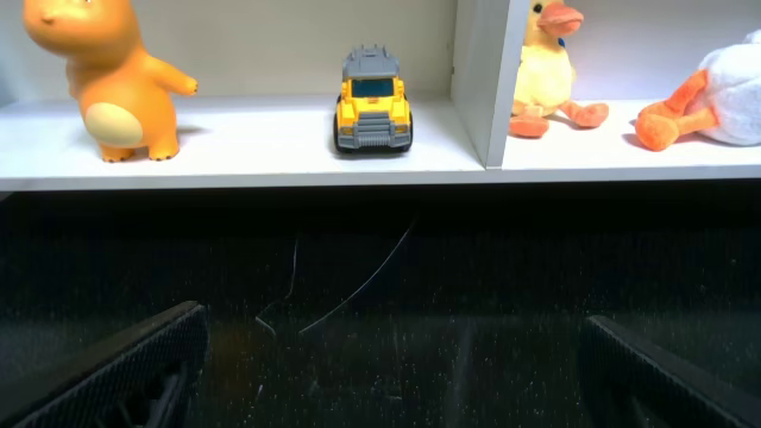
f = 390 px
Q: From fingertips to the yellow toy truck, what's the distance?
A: 0.219 m
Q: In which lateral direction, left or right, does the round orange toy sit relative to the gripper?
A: left
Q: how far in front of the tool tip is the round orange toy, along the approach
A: 0.213 m
